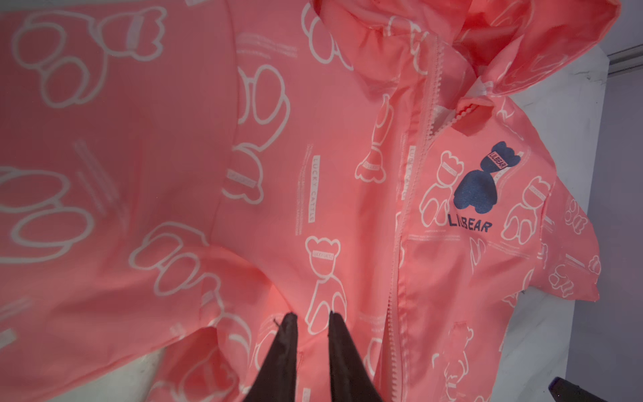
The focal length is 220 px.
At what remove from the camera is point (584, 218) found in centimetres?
38.4

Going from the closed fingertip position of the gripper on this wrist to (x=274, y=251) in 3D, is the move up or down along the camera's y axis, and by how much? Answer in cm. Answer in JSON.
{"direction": "up", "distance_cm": 2.1}

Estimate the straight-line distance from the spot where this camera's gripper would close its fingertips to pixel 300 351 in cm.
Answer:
8.5

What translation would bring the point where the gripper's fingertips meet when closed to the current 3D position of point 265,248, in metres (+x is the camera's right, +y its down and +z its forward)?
(-0.030, -0.024, 0.033)

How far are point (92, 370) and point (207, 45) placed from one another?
0.146 m

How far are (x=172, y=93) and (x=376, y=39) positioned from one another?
5.16 inches

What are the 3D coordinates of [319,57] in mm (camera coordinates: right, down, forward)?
(0, -73, 125)

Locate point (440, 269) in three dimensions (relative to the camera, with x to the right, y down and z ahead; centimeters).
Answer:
(11.2, 6.1, 20.7)

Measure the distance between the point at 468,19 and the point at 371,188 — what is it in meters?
0.168

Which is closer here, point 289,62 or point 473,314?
point 289,62

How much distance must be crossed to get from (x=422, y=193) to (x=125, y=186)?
19.3 centimetres

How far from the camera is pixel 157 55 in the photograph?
3.93 inches

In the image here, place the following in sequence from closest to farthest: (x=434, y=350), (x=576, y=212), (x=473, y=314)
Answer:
1. (x=434, y=350)
2. (x=473, y=314)
3. (x=576, y=212)

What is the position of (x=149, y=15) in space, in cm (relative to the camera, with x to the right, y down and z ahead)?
(-7.4, -7.5, 9.8)

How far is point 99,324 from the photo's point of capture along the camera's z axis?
3.91 inches

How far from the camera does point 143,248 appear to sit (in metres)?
0.105

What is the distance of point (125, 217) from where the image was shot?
10.3 centimetres

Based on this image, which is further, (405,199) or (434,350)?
(434,350)

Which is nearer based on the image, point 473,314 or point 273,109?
point 273,109

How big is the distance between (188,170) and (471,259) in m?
0.248

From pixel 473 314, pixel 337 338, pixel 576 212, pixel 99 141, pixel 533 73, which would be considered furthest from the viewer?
pixel 576 212

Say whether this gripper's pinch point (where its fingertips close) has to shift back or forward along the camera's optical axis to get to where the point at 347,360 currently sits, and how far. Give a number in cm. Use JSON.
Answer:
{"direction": "back", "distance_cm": 2.6}

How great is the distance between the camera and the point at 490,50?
0.190 metres

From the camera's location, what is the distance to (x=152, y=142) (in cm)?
10.4

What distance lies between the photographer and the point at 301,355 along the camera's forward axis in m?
0.161

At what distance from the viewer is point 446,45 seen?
0.172m

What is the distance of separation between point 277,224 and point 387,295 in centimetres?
9.5
